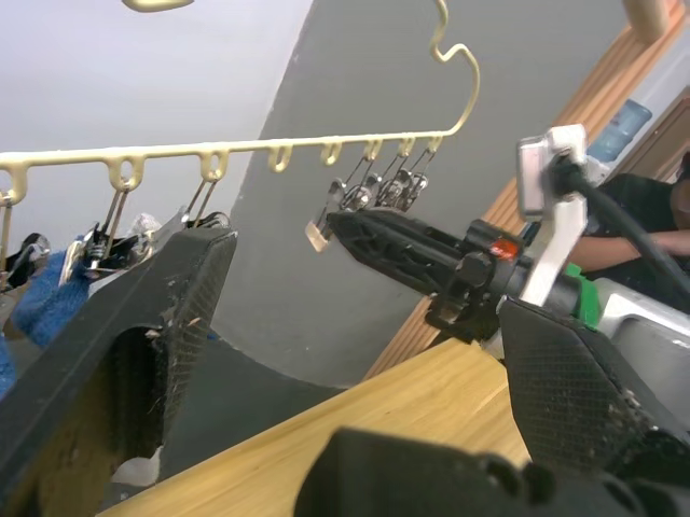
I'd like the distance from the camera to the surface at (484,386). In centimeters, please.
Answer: It's 54.8 cm away.
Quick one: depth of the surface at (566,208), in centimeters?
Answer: Approximately 18.1 cm.
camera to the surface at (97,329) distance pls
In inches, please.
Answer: It's about 2.4 in away.
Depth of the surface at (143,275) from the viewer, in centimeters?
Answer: 7.2 cm, roughly.
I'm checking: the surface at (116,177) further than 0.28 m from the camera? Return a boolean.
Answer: False
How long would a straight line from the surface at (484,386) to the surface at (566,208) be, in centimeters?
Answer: Roughly 42.1 cm.
